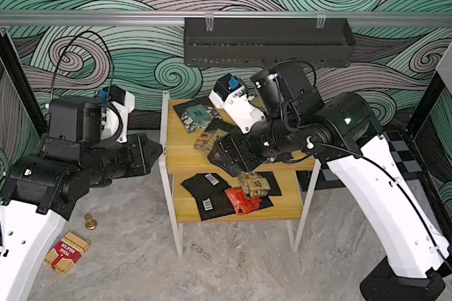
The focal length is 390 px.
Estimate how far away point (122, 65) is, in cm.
110.2
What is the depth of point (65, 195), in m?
0.462
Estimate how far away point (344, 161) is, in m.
0.468
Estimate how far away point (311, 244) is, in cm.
98.1
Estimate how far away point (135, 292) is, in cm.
90.5
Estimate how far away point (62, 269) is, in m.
0.915
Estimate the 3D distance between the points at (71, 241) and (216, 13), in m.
0.673
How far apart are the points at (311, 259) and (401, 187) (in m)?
0.526
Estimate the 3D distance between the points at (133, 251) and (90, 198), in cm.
21.3
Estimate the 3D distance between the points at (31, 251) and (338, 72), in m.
0.967
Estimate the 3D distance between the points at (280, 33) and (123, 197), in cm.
60.2
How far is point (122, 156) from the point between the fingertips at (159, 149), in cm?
11.8
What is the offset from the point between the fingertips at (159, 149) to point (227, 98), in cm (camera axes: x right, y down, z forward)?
12.0, -7.5, -10.6
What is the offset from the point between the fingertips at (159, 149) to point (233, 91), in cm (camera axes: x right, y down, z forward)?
12.8, -8.6, -10.6
